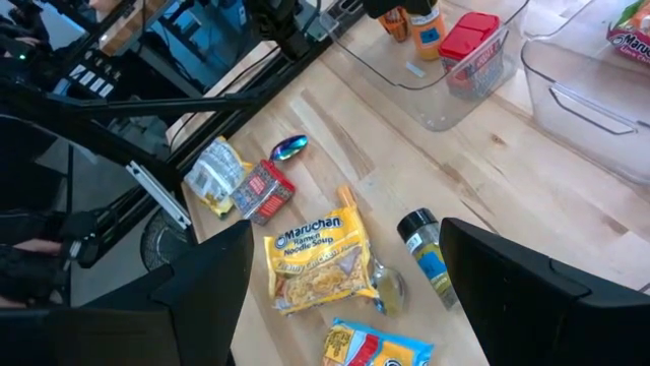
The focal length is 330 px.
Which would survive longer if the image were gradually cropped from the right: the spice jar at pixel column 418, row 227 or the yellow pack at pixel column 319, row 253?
the yellow pack

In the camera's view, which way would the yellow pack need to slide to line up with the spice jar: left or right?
right

